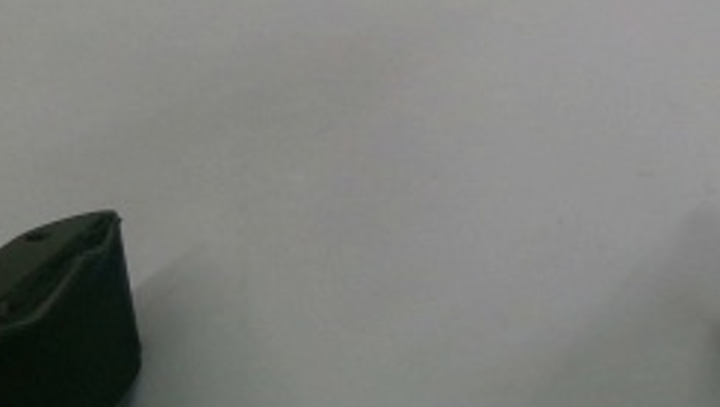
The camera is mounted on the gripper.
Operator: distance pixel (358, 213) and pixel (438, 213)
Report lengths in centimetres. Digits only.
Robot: 1.3
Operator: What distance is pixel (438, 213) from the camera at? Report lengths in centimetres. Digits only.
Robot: 10.4
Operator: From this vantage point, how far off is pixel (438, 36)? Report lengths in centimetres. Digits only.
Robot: 12.0
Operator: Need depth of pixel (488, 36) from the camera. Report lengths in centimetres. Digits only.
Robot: 12.0
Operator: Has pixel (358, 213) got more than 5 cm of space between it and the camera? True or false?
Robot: true
